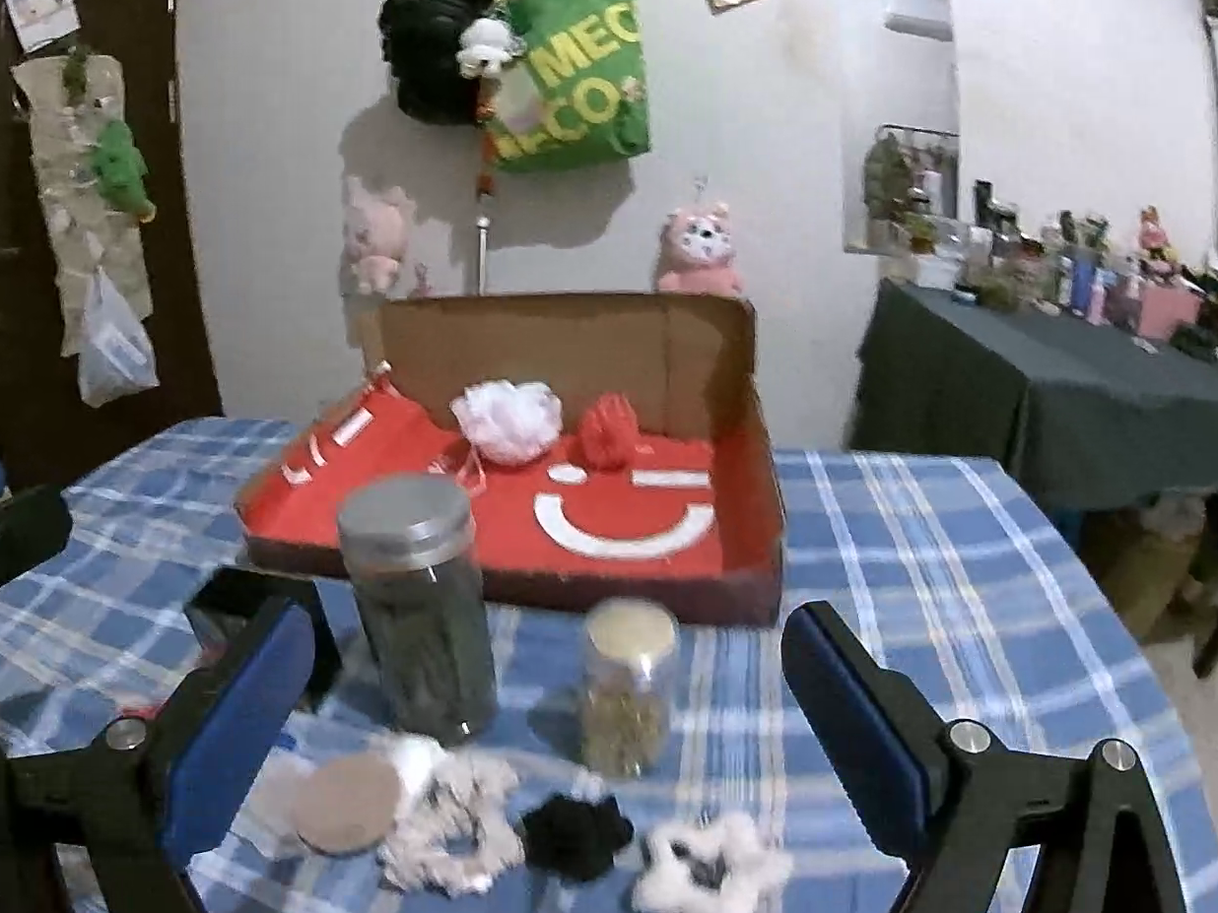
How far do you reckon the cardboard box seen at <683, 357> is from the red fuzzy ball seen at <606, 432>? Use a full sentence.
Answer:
A string stretched from the cardboard box seen at <683, 357> to the red fuzzy ball seen at <606, 432> would measure 107 millimetres.
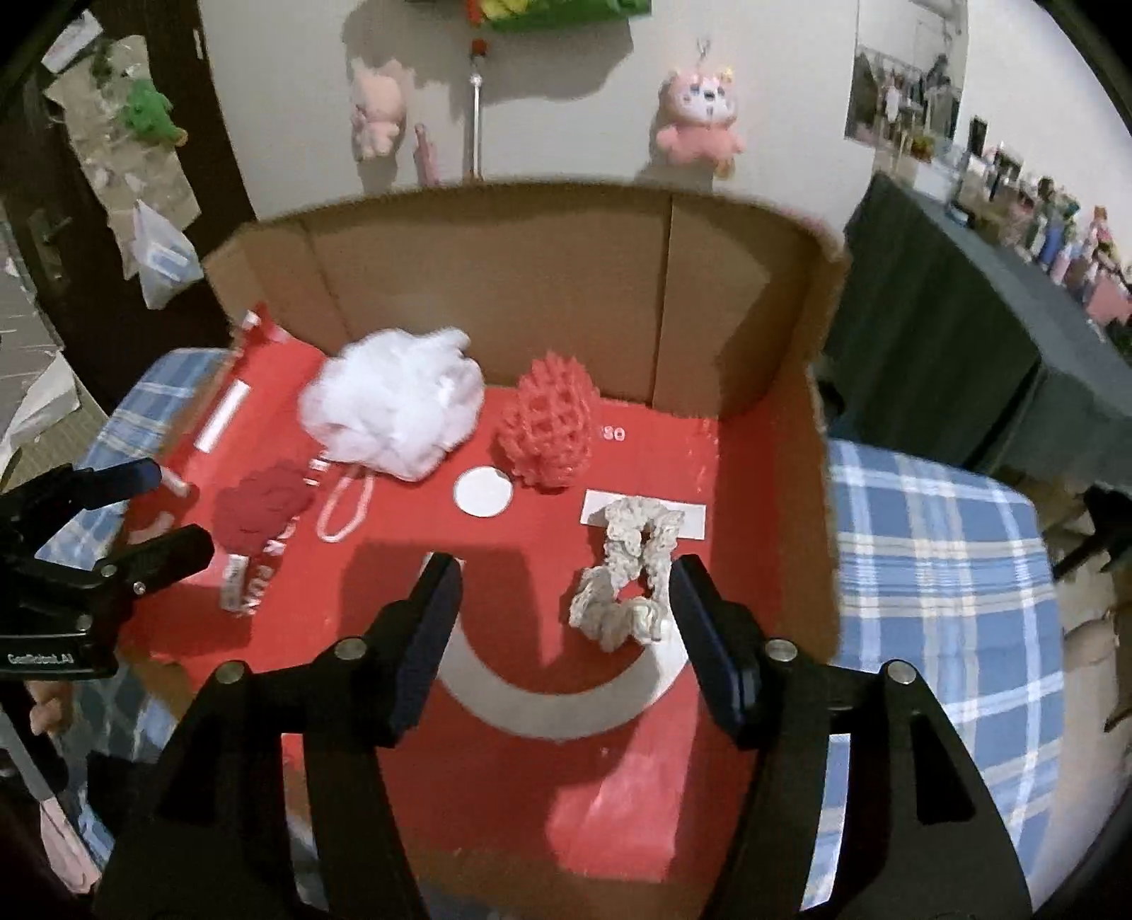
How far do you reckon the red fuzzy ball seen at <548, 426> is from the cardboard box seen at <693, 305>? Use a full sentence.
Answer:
A string stretched from the red fuzzy ball seen at <548, 426> to the cardboard box seen at <693, 305> would measure 94 millimetres.
